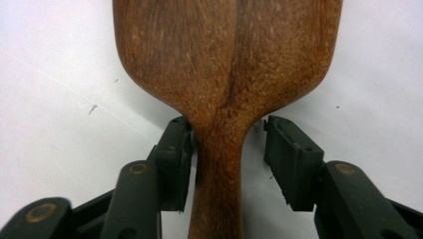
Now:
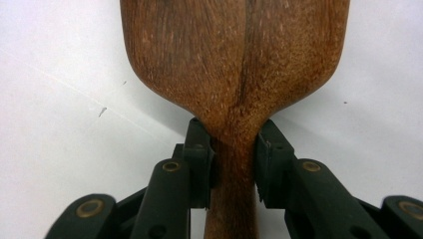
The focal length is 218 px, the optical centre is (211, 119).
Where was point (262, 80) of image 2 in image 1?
[251, 82]
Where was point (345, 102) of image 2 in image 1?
[338, 106]
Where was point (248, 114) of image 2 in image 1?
[236, 115]
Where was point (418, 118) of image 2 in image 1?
[409, 124]
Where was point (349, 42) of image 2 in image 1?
[342, 47]
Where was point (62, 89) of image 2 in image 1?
[52, 85]
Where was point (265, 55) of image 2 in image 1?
[255, 57]
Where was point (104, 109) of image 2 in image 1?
[94, 106]
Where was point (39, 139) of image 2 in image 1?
[26, 136]
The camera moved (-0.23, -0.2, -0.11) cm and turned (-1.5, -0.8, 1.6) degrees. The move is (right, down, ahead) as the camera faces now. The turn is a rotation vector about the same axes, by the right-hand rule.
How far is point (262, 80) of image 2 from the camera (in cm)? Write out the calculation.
Match in image 1: (251, 82)
Lens distortion: small
With the camera's turn undone = (251, 82) rotated by (1.5, 0.8, -1.6) degrees = (253, 75)
Disparity in x = 253 - 262 = -9 px, too small to triangulate
Depth by eye ≈ 6.3 cm
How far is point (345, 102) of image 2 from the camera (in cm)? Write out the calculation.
Match in image 1: (338, 106)
Lens distortion: small
With the camera's turn undone = (338, 106) rotated by (1.5, 0.8, -1.6) degrees = (342, 97)
Disparity in y = 97 - 102 = -5 px, too small to triangulate
Depth by eye ≈ 11.0 cm
